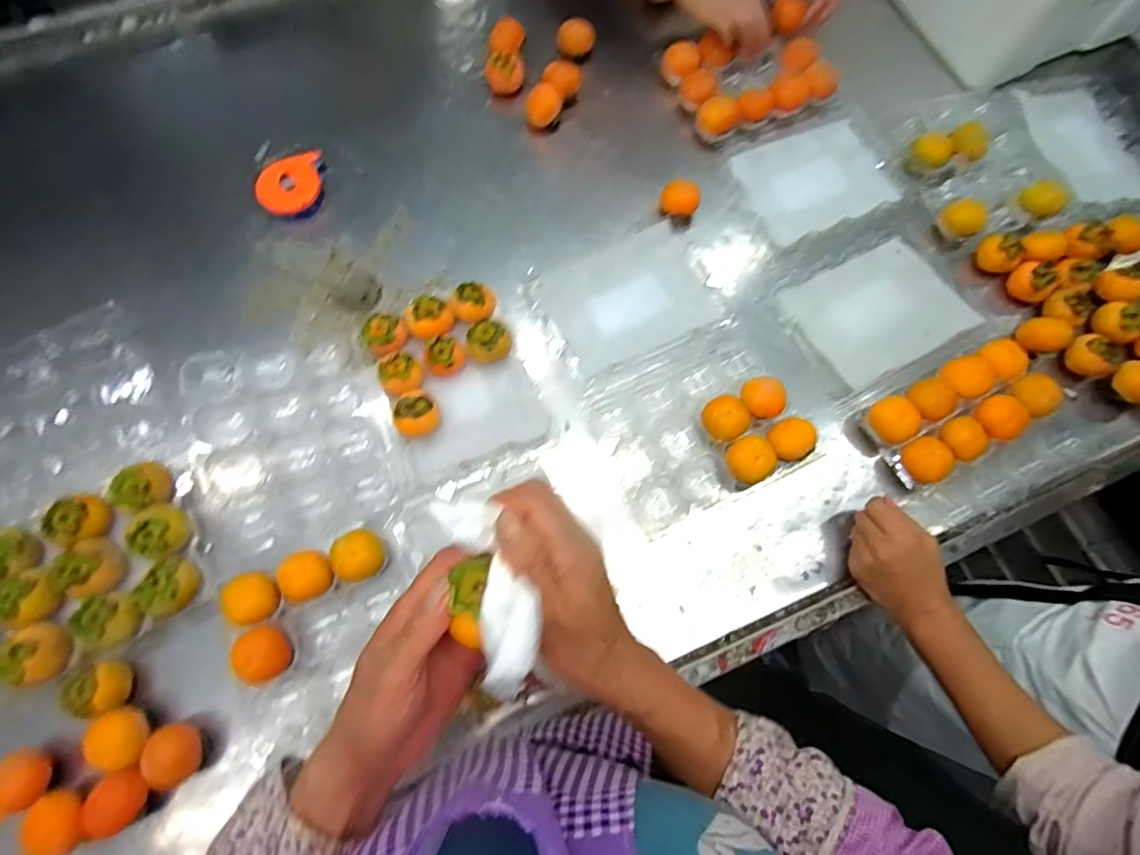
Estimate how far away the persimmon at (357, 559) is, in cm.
53.4
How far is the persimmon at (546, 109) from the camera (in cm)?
73.1
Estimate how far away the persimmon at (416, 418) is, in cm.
59.1
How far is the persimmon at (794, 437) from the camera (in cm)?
59.4
